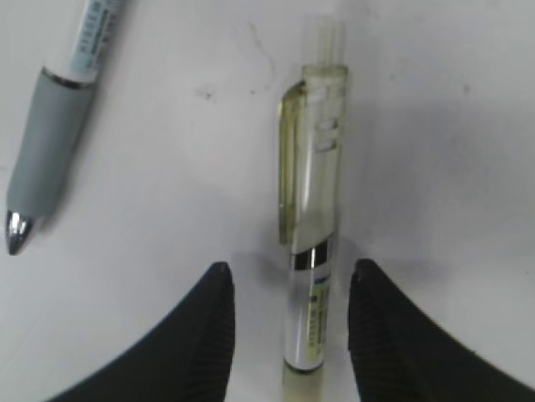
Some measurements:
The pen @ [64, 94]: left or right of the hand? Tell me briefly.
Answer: Left, that's it.
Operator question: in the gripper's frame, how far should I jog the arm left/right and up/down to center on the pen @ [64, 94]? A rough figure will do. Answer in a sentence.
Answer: It's 2 inches left and 2 inches up in the gripper's frame.
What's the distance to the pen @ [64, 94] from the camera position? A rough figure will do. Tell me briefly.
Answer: Maybe 4 inches.
